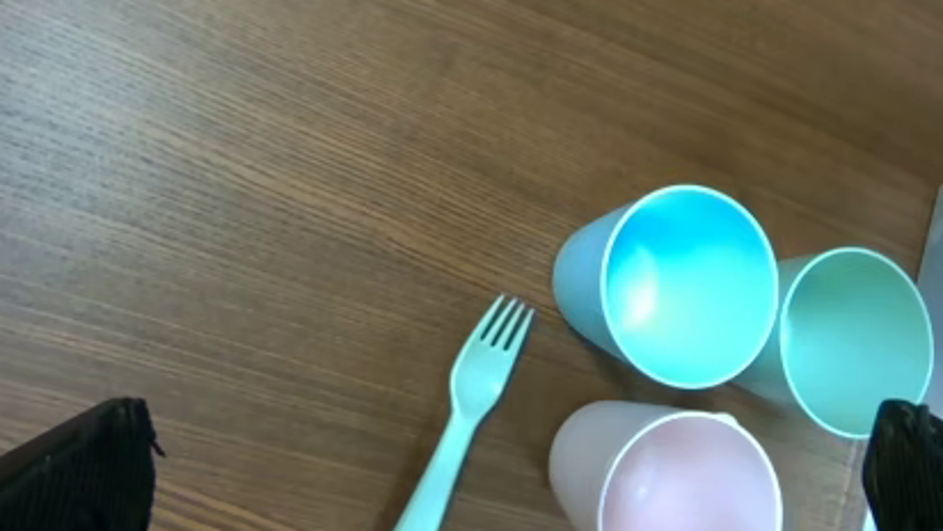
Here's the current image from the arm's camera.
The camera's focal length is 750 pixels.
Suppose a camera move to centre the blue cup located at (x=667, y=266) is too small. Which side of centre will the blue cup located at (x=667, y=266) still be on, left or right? Right.
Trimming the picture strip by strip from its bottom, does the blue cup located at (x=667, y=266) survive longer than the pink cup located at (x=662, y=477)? Yes.
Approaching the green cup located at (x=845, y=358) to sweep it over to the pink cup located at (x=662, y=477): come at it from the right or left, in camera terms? Right.
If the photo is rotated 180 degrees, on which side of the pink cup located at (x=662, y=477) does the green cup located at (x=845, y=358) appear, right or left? Left.
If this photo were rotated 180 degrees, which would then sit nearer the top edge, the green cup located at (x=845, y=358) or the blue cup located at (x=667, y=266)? The green cup.
